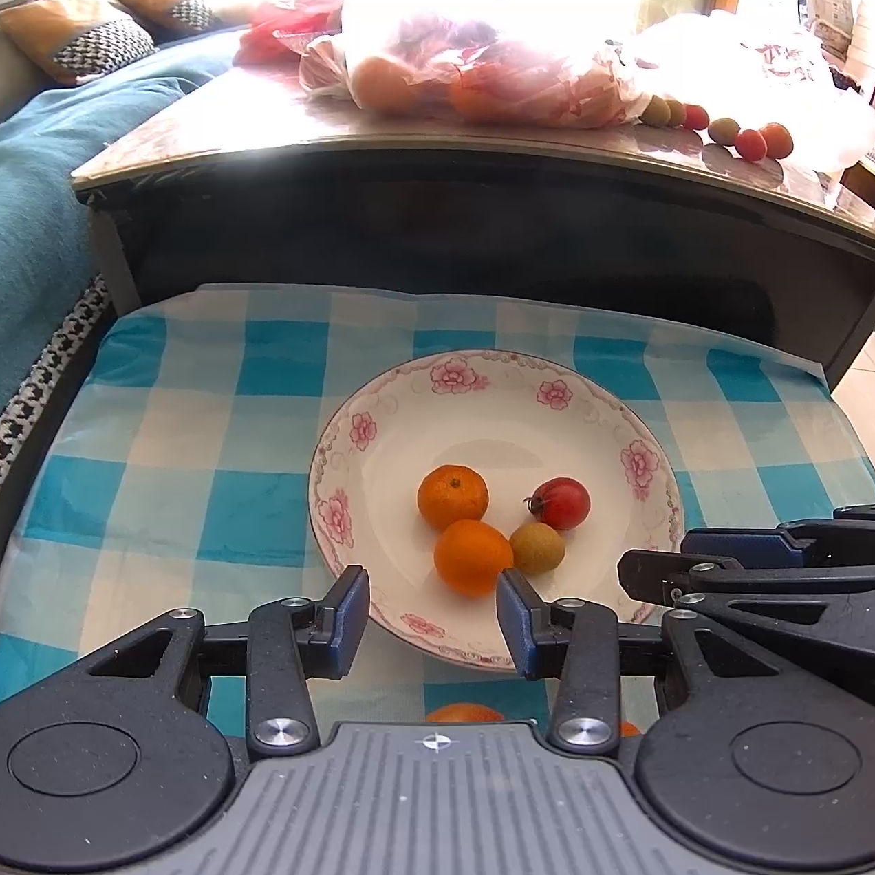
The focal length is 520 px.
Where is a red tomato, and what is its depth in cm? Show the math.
Pixel: (562, 503)
Edge pixels: (541, 484), (581, 524)
Span in the image = √((581 − 541)² + (524 − 484)²) = 57 px
Real span ≈ 2.9 cm
Depth = focal length × real span / span in the image = 520 × 2.9 / 57 = 26.5 cm
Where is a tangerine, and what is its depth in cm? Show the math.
Pixel: (453, 497)
Edge pixels: (417, 505), (486, 485)
Span in the image = √((486 − 417)² + (505 − 485)²) = 72 px
Real span ≈ 3.4 cm
Depth = focal length × real span / span in the image = 520 × 3.4 / 72 = 24.6 cm
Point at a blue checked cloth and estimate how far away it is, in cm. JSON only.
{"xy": [197, 437], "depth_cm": 28.3}
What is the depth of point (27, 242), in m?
0.229
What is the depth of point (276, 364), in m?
0.323
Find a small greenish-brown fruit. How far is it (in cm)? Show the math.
Pixel: (538, 548)
Edge pixels: (533, 522), (543, 573)
Span in the image = √((543 − 533)² + (573 − 522)²) = 52 px
Real span ≈ 2.5 cm
Depth = focal length × real span / span in the image = 520 × 2.5 / 52 = 25.0 cm
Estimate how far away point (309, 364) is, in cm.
32.6
